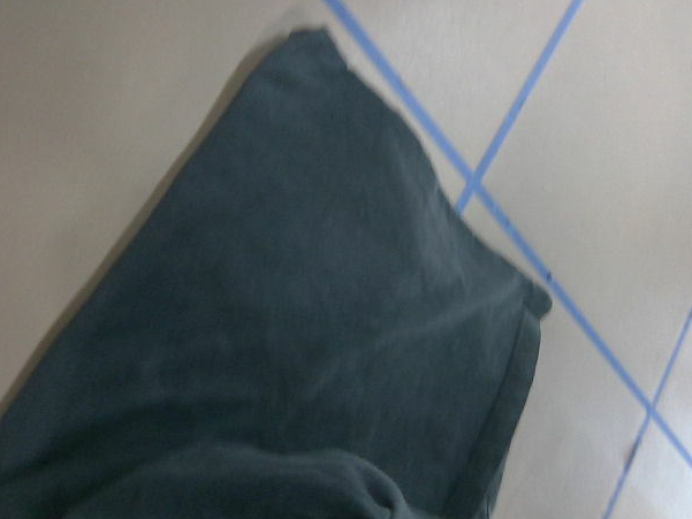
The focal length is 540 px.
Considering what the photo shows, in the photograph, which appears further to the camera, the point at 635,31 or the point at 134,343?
the point at 635,31

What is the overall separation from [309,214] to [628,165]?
1.216ft

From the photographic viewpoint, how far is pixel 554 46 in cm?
45.6

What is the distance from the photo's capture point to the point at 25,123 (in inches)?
9.75

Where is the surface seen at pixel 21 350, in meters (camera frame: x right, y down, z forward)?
(-0.155, 0.043, 0.254)

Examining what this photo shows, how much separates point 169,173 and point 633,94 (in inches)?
18.26

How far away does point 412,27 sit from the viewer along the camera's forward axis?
14.55 inches

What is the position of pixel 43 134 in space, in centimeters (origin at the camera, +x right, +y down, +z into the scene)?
(-14.3, -5.9, 25.2)

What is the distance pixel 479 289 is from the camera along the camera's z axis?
1.397ft

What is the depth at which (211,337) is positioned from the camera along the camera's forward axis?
0.303 meters

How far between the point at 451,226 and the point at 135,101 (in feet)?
0.767

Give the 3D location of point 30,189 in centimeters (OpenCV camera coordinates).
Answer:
(-14.8, -3.3, 25.1)

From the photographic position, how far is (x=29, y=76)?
0.811 feet

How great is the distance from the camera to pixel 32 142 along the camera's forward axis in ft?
0.821

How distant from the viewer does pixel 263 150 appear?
314mm

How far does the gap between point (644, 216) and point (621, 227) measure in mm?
44

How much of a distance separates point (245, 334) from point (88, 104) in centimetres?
14.7

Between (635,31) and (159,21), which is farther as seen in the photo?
(635,31)

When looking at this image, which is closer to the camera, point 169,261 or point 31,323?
point 31,323

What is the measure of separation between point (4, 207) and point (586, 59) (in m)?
0.468

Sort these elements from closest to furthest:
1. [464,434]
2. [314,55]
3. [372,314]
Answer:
1. [314,55]
2. [372,314]
3. [464,434]

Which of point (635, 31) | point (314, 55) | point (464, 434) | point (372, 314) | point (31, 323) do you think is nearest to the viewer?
point (31, 323)

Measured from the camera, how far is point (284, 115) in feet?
1.047
